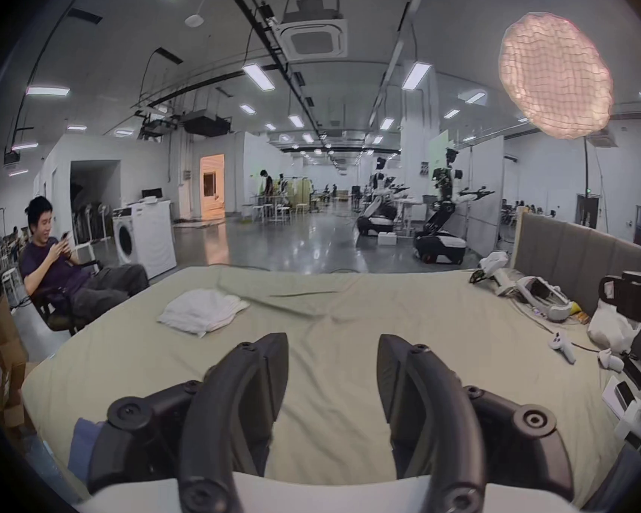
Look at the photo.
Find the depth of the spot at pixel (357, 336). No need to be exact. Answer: 2 ft
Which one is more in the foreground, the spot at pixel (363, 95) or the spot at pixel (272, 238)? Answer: The spot at pixel (272, 238)
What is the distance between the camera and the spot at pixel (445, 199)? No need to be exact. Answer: 8 ft
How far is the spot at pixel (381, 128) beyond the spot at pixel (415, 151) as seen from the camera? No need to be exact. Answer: 3 ft
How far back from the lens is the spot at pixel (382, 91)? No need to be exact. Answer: 16 ft
